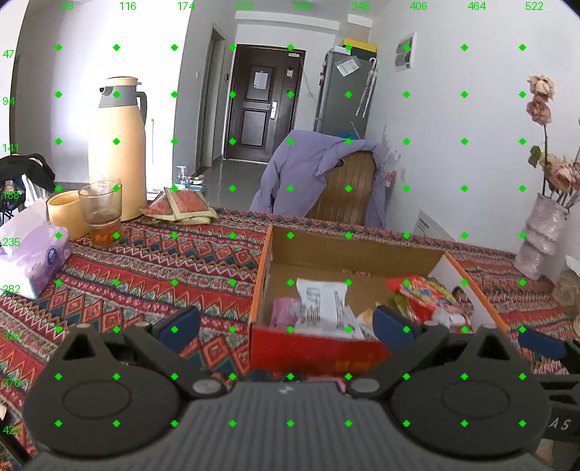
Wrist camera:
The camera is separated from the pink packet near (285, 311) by 32.6 centimetres.
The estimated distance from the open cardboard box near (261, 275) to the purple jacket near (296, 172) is 91.2 centimetres.
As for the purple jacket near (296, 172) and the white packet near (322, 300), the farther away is the purple jacket.
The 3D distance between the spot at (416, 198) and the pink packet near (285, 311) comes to 158.7 centimetres.
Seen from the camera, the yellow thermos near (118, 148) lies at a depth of 44.8 centimetres.
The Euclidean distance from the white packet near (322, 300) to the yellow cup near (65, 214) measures 47.8 centimetres.
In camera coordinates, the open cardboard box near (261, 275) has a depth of 30.4 centimetres.
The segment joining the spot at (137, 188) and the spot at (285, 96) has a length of 433.2 centimetres.
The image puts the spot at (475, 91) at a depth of 96.0 centimetres.
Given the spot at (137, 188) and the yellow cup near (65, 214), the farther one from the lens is the spot at (137, 188).
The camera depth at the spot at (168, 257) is 42.5 centimetres.
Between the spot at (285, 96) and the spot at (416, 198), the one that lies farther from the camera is the spot at (285, 96).
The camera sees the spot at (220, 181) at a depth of 337.9 centimetres.
